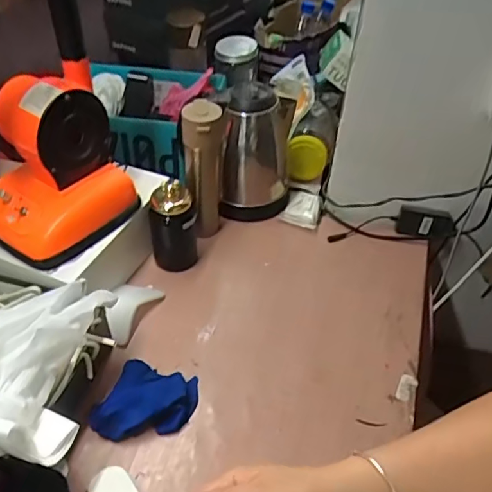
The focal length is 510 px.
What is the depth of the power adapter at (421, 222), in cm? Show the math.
Opposite edges: (395, 218), (455, 229)
Real span ≈ 11.1 cm
Apparent span = √((455 − 395)² + (229 − 218)²) = 61 px
Depth = focal length × real span / apparent span = 510 × 11.1 / 61 = 92.8 cm
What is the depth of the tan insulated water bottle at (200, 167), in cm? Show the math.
Opposite edges: (202, 98), (202, 238)
Real span ≈ 24.3 cm
Apparent span = 238 − 98 = 140 px
Depth = focal length × real span / apparent span = 510 × 24.3 / 140 = 88.5 cm
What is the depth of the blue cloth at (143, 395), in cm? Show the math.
Opposite edges: (94, 406), (197, 406)
Real span ≈ 14.3 cm
Apparent span = 197 − 94 = 103 px
Depth = focal length × real span / apparent span = 510 × 14.3 / 103 = 70.8 cm
